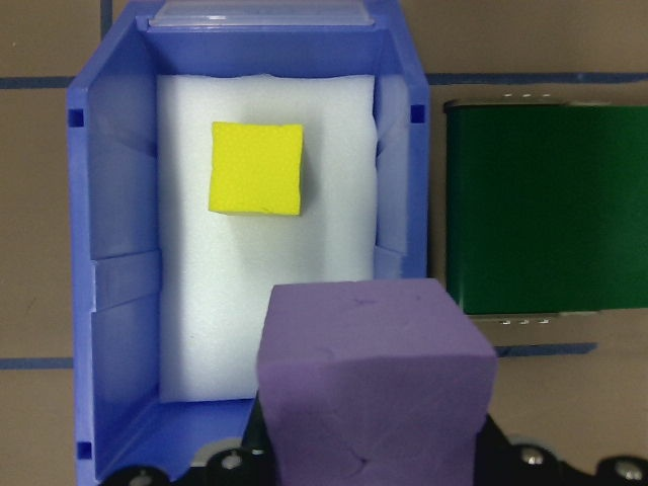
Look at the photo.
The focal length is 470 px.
1. Packing a shelf left to right in the order shown in the photo, does the yellow block located at (257, 157) go in before or after the purple block located at (377, 372)?
before
2. Which side of the purple block located at (377, 372), left or right as the camera sees it, would you poke so that it slides farther from the yellow block located at (257, 157)?
left
